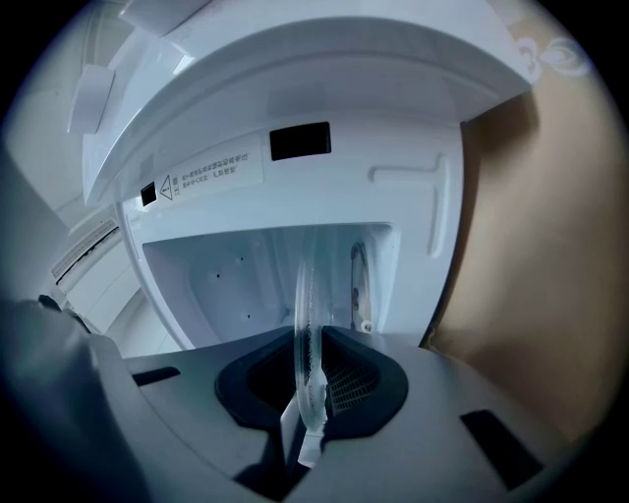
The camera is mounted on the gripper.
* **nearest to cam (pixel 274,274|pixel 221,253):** Pixel 221,253
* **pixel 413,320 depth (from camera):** 7 centimetres
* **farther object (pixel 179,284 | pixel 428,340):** Pixel 179,284
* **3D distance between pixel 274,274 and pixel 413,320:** 32 centimetres
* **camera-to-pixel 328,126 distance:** 4 centimetres
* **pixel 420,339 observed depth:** 7 centimetres
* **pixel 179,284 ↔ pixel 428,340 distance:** 22 centimetres
